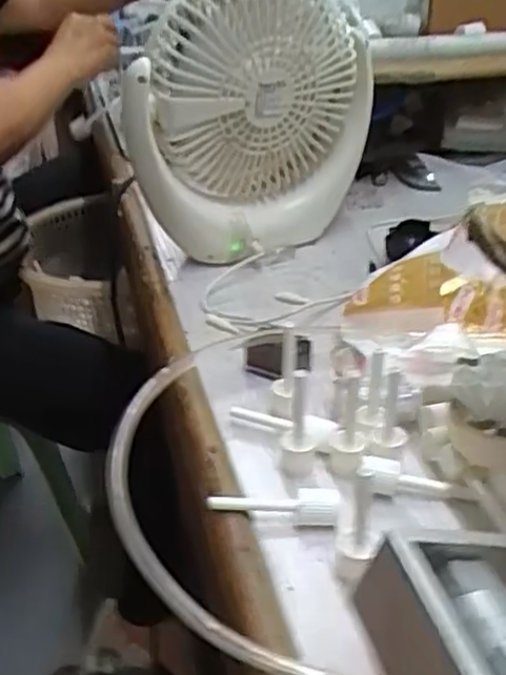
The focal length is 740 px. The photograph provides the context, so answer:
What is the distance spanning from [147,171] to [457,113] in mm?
414

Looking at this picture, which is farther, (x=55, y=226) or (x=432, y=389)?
(x=55, y=226)

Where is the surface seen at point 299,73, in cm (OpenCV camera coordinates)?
(3.4, -19.9, 57.2)

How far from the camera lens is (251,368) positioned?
491 mm

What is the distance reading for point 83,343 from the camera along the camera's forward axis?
89.7 cm

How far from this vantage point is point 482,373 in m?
0.397

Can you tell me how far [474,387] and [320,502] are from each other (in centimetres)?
10.1

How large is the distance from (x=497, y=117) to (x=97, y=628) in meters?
0.853

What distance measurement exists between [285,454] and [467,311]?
17.5 cm

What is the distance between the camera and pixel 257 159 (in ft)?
2.019

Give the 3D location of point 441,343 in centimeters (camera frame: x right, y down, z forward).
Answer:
(11.1, 0.4, 44.2)

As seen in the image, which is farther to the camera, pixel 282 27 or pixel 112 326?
pixel 112 326

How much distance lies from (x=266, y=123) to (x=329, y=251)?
0.125 meters

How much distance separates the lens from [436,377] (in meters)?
0.443

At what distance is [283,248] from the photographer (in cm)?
62.8

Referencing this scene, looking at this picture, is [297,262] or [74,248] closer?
[297,262]

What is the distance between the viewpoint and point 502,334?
489 mm

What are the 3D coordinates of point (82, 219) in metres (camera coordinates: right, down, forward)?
(-0.267, -0.185, 1.161)

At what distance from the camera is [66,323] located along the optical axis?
3.191ft

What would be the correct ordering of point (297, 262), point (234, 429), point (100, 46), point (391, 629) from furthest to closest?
1. point (100, 46)
2. point (297, 262)
3. point (234, 429)
4. point (391, 629)

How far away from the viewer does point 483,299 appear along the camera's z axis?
498 mm

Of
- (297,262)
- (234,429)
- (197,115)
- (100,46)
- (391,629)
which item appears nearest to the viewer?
(391,629)

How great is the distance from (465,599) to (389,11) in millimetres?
672
